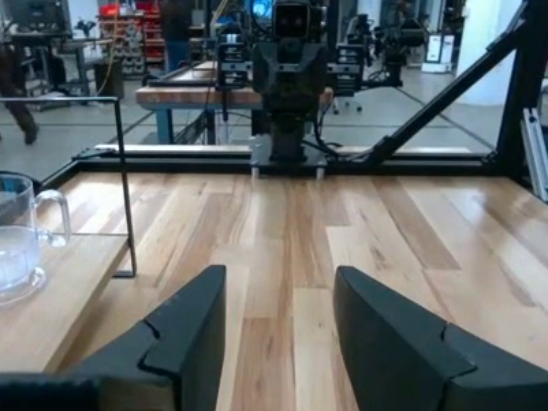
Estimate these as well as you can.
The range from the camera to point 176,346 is 0.07 m.
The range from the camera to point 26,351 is 0.28 m.
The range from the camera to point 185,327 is 0.07 m.
